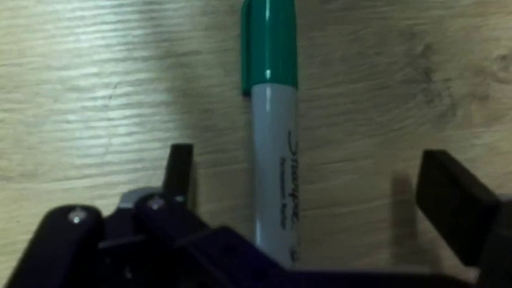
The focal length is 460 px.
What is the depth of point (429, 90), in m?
0.194
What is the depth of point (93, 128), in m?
0.179
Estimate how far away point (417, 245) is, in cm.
18.0
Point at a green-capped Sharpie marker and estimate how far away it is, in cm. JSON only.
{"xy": [267, 10], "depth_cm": 17.5}
